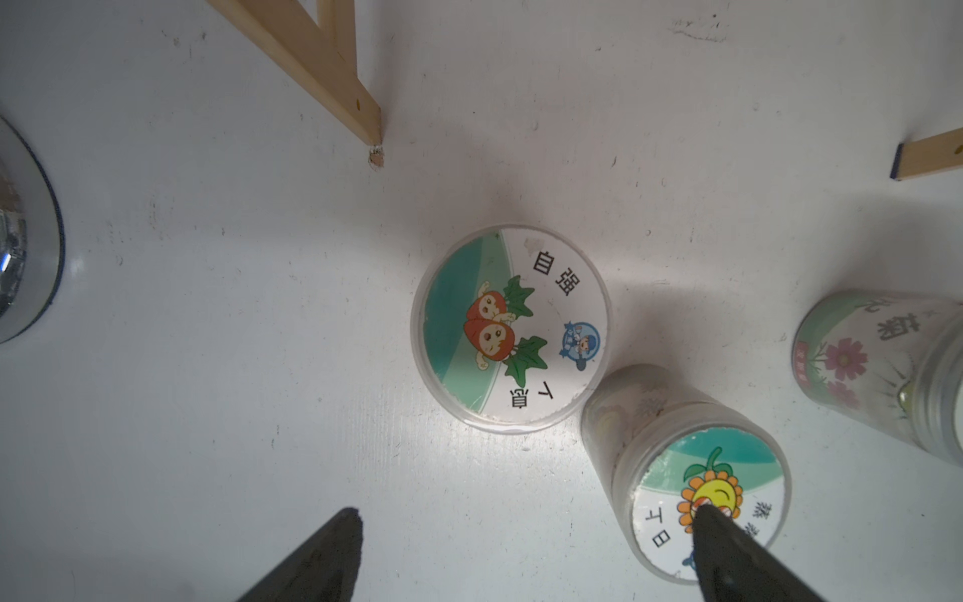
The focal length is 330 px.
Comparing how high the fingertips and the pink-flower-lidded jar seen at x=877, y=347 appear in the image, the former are lower.
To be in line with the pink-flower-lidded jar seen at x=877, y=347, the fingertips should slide 20.7 centimetres to the right.
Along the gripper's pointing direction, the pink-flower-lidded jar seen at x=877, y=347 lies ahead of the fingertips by 10.2 centimetres.
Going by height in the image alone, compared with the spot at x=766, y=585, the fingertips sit higher.
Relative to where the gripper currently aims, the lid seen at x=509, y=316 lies 0.0 centimetres to the left and 2.9 centimetres up.
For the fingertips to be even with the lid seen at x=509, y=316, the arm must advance 5.9 centimetres.
